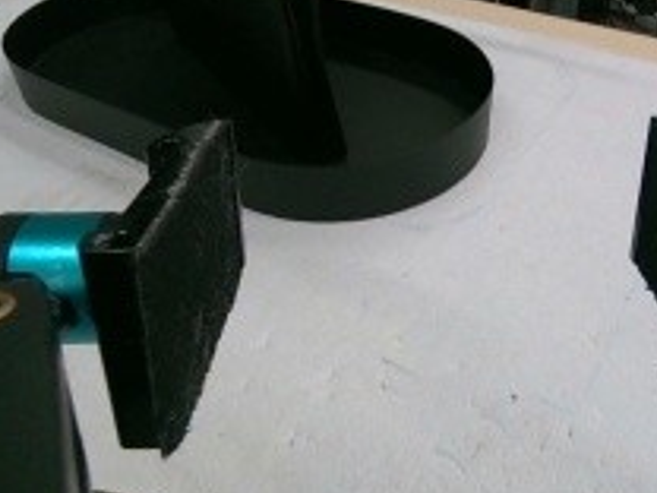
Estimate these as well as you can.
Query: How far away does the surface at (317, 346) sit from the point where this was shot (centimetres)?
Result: Approximately 25 cm.
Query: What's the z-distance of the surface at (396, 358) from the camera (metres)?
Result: I'd say 0.24 m.
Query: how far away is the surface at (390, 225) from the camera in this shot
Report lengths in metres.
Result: It's roughly 0.30 m from the lens.
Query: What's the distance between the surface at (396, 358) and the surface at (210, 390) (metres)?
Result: About 0.06 m.
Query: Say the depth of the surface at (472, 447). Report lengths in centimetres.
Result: Its depth is about 21 cm.
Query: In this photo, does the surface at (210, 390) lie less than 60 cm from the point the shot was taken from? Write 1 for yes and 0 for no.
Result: 1
